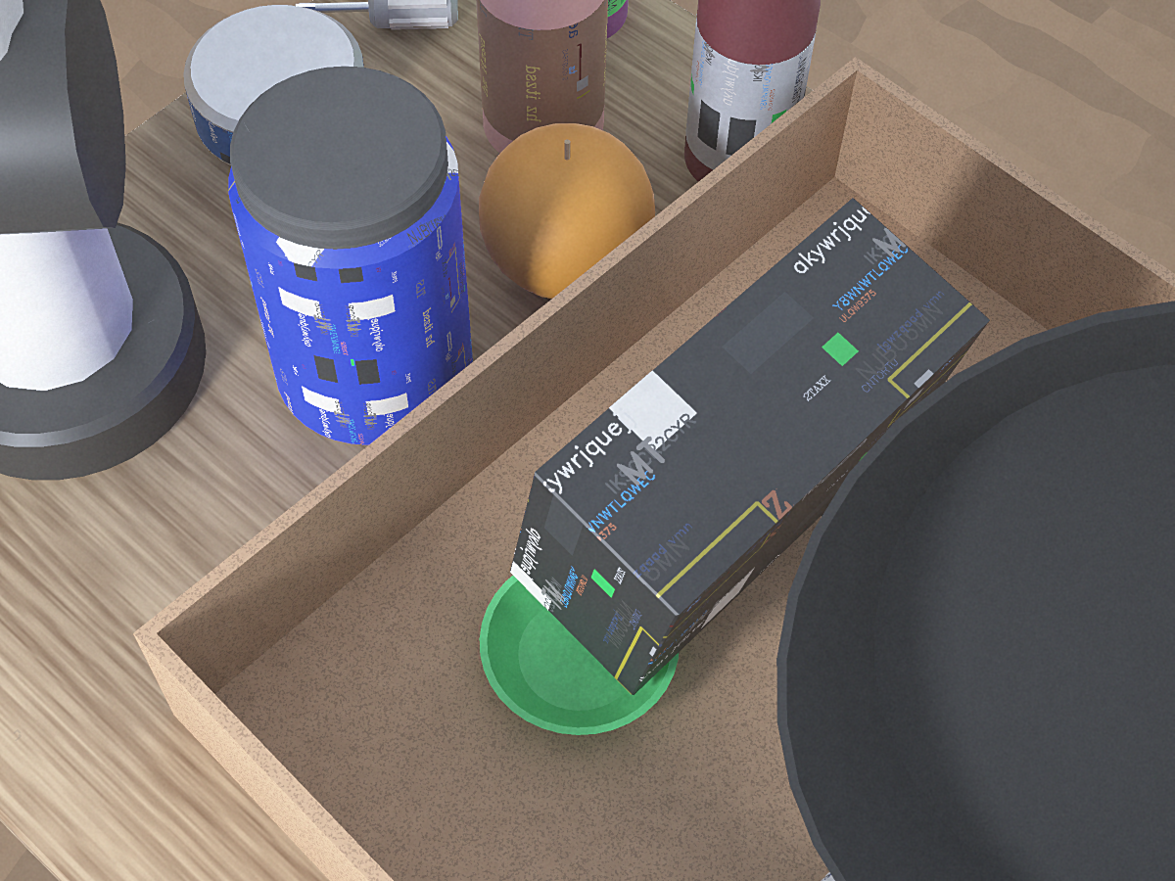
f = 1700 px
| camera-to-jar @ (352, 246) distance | 618 millimetres |
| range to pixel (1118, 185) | 1980 millimetres |
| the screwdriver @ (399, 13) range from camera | 849 millimetres |
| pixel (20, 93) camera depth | 569 millimetres |
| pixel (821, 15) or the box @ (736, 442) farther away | Pixel (821, 15) |
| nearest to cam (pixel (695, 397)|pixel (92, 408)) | Pixel (695, 397) |
